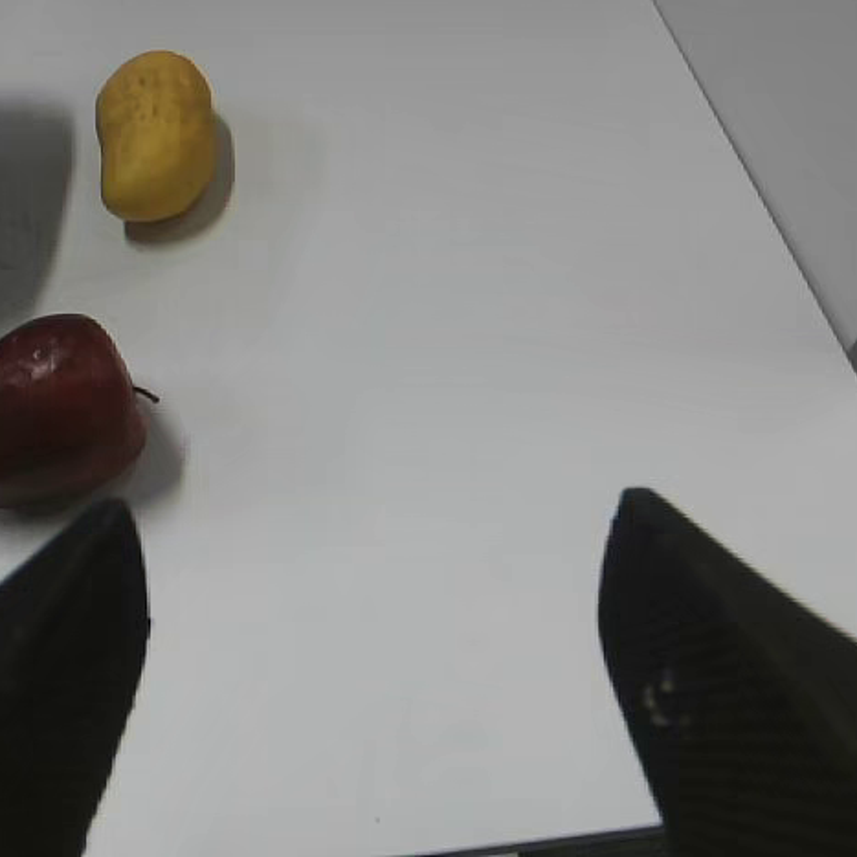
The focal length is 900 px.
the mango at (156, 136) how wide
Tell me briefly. 0.060 m
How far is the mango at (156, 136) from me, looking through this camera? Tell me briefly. Somewhere near 0.447 m.
